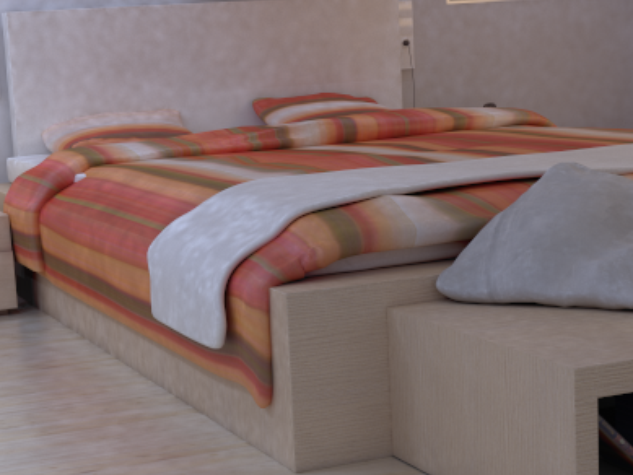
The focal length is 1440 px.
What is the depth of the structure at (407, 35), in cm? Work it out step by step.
Opposite edges: (405, 0), (407, 69)
Real span ≈ 30.0 cm
Apparent span = √((407 − 405)² + (69 − 0)²) = 69 px
Depth = focal length × real span ÷ apparent span = 1440 × 30.0 ÷ 69 = 626.1 cm
